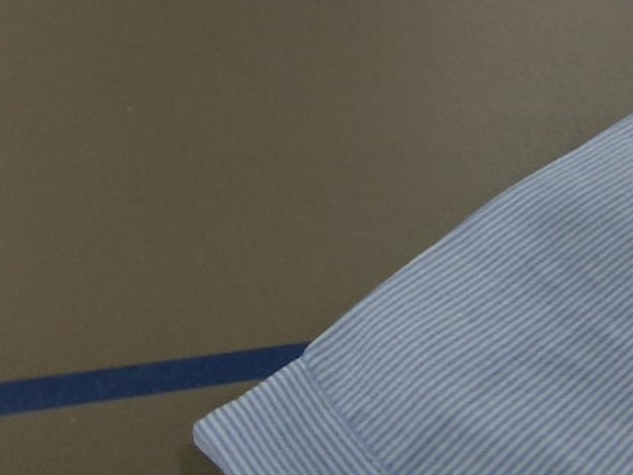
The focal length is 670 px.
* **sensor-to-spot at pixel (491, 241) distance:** 23.7 cm
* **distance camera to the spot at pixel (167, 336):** 21.2 cm
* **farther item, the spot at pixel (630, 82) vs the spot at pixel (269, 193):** the spot at pixel (630, 82)
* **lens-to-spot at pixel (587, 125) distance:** 27.3 cm
